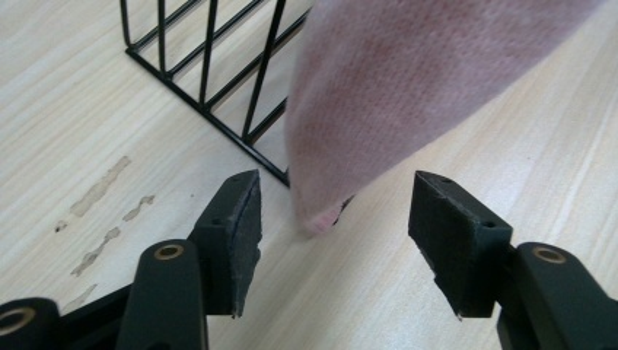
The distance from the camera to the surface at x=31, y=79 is 19 centimetres.
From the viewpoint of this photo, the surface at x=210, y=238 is 7 centimetres away.
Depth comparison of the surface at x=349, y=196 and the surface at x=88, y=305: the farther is the surface at x=349, y=196.
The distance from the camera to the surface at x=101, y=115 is 18 centimetres.
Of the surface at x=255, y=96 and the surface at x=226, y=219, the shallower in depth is the surface at x=226, y=219.
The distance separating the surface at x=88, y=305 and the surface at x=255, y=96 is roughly 11 centimetres.
